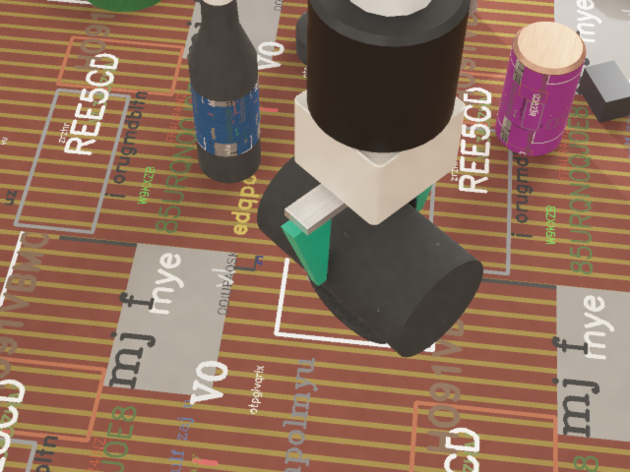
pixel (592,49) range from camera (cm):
122.8
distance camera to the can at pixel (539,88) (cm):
106.2
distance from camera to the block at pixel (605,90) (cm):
115.4
